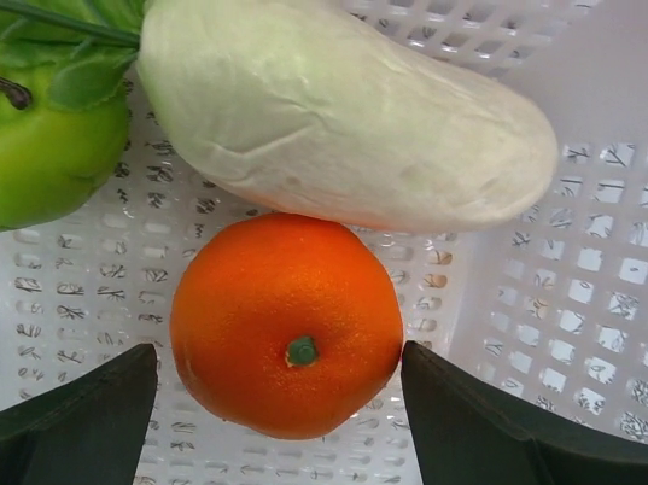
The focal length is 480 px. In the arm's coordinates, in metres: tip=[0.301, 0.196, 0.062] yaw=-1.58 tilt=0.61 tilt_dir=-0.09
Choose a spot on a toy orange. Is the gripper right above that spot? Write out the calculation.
Toy orange: pixel (286, 326)
Going straight down, the gripper lands at: (278, 355)
Offset right in the image: about 0.002 m
Offset up in the image: about 0.015 m
Image right, in the arm's axes = (cos(yaw), sin(yaw)) = (cos(-1.58), sin(-1.58)) = (-0.009, -1.000)
Image up, in the arm's axes = (-sin(yaw), cos(yaw)) = (1.000, -0.009)
Move = offset right * image right + offset up * image up = 0.002 * (-0.009, -1.000) + 0.015 * (1.000, -0.009) = (0.015, -0.002) m
Goal = tip + move = (0.301, 0.196) + (0.015, -0.002) = (0.316, 0.194) m
Distance to move = sqrt(0.015^2 + (-0.002)^2) = 0.015 m
Lined up (within 0.02 m)? 0.015 < 0.02, so yes
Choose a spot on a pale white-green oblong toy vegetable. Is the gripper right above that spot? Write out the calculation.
Pale white-green oblong toy vegetable: pixel (299, 109)
Going straight down, the gripper lands at: (278, 355)
Offset right in the image: about 0.004 m
Offset up in the image: about 0.069 m
Image right, in the arm's axes = (cos(yaw), sin(yaw)) = (cos(-1.58), sin(-1.58)) = (-0.009, -1.000)
Image up, in the arm's axes = (-sin(yaw), cos(yaw)) = (1.000, -0.009)
Move = offset right * image right + offset up * image up = 0.004 * (-0.009, -1.000) + 0.069 * (1.000, -0.009) = (0.069, -0.005) m
Goal = tip + move = (0.301, 0.196) + (0.069, -0.005) = (0.370, 0.191) m
Distance to move = sqrt(0.069^2 + (-0.005)^2) = 0.069 m
Lined up (within 0.02 m)? 0.069 >= 0.02, so no
